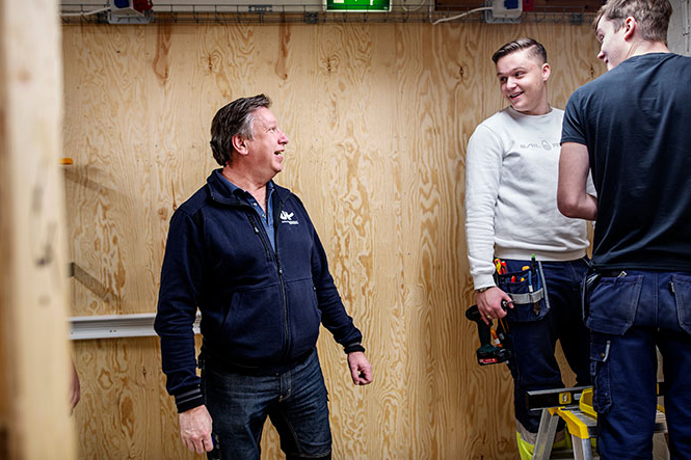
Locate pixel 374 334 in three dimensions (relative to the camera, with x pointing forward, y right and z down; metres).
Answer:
(2.40, 0.14, 0.49)

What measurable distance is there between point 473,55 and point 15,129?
2.22m

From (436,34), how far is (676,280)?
5.25 feet

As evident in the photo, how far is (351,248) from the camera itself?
2.39 m

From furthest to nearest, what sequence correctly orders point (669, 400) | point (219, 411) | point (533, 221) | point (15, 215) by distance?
point (533, 221) → point (219, 411) → point (669, 400) → point (15, 215)

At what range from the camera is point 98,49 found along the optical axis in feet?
7.51

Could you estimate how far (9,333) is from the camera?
51 cm

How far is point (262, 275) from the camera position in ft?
5.20

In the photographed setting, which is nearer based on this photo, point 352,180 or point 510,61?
point 510,61

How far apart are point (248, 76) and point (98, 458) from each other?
185 cm

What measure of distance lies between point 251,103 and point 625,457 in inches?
59.9

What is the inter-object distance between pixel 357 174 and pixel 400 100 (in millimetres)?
403

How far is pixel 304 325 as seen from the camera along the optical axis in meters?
1.64

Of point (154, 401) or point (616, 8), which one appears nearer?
point (616, 8)

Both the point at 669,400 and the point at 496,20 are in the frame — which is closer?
the point at 669,400

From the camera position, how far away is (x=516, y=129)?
196 cm

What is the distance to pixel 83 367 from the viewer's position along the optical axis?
2.33m

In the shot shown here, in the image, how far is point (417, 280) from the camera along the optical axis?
7.89 feet

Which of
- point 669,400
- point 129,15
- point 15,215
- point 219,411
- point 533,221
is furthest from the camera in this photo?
point 129,15

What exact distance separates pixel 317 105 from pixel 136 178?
2.86 feet

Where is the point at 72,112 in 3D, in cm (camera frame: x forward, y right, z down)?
(228, -120, -52)

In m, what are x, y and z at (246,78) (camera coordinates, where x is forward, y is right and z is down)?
(2.32, -0.44, -0.68)

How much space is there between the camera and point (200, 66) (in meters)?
2.31
